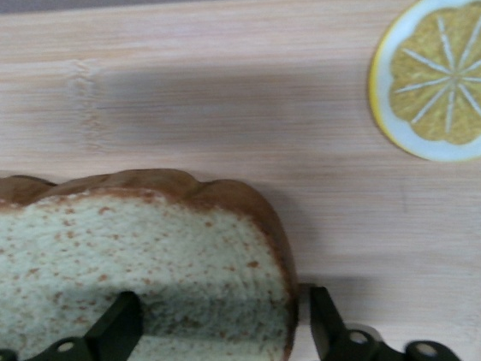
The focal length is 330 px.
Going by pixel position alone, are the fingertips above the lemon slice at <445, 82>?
No

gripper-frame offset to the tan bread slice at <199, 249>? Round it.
Left: 1 centimeter; up: 4 centimeters; back: 3 centimeters

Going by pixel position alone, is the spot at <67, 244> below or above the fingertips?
Above

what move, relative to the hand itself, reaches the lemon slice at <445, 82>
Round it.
Right: 8 centimeters; up: 10 centimeters; back: 4 centimeters

